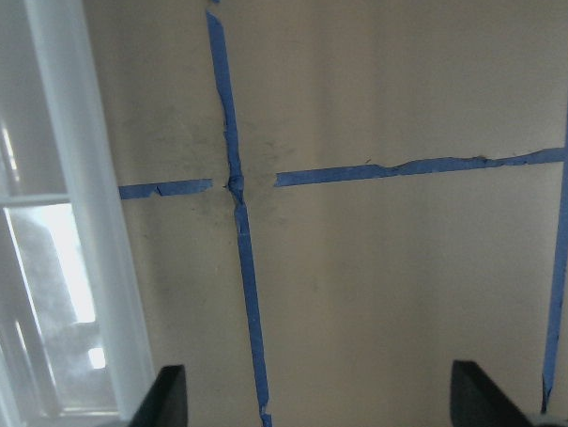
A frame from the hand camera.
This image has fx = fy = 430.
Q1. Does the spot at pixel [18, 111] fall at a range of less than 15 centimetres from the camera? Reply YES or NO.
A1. NO.

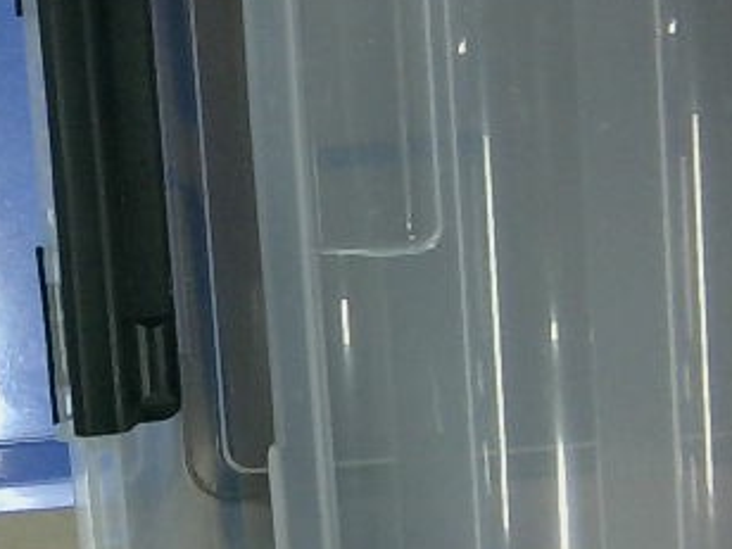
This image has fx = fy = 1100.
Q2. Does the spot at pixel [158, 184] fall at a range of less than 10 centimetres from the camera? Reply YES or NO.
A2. NO.

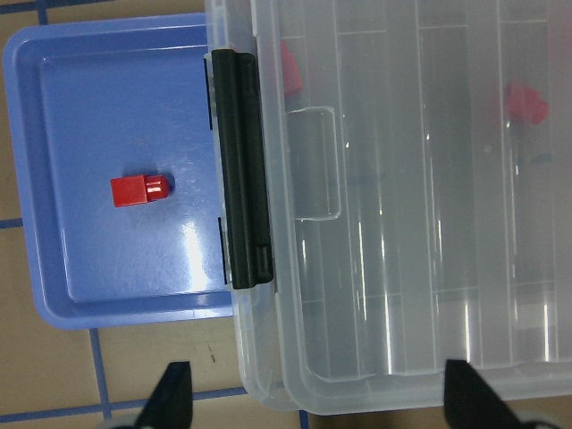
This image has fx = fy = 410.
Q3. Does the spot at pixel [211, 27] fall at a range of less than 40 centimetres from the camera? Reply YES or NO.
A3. YES.

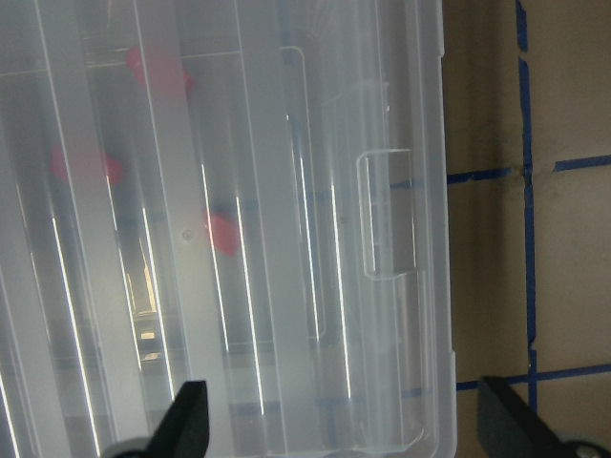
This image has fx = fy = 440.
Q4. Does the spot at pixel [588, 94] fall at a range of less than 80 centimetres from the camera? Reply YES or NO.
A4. YES.

